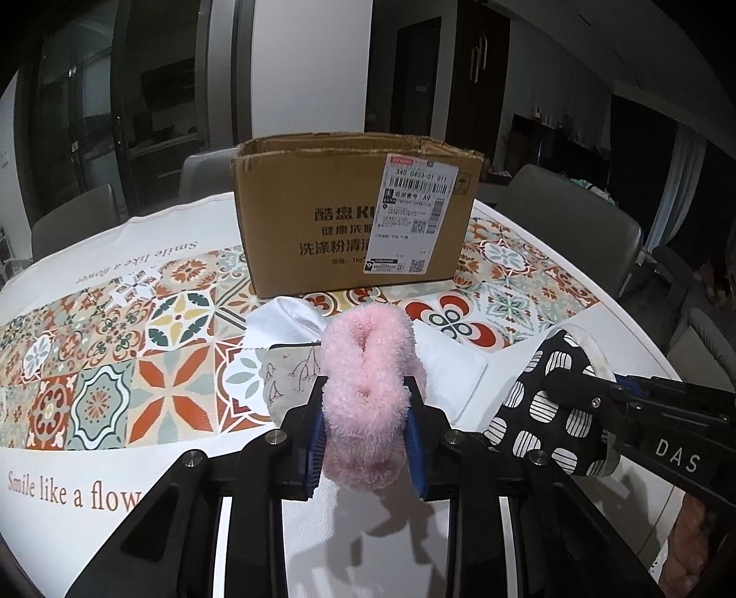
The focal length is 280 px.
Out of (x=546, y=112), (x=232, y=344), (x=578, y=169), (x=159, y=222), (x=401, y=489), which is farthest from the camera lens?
(x=578, y=169)

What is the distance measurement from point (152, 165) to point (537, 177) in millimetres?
3507

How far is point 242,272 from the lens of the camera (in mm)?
324

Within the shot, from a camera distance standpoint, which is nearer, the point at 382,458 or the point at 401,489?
the point at 382,458

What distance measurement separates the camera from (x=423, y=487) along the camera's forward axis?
2.59 inches

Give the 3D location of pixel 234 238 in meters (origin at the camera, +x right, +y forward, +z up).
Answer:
(-0.201, 0.393, 0.115)

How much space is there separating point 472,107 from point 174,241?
273.6 cm

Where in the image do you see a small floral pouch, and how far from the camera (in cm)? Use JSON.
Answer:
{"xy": [290, 373], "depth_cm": 20.0}

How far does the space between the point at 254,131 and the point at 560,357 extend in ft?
4.807

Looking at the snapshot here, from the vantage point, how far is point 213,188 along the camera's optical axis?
568mm

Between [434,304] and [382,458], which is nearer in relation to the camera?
[382,458]

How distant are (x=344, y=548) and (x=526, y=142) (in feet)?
10.231

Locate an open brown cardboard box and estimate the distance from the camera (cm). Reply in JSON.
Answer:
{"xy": [354, 216], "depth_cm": 24.5}

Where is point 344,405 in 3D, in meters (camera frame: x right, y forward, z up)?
(-0.007, 0.095, -0.032)

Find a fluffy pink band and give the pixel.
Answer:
(366,368)

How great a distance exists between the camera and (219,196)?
1.774ft

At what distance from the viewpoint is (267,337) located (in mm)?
245

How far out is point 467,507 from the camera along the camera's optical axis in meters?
0.051

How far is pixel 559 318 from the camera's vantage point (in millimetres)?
291

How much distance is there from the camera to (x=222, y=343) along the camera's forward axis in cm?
23.7
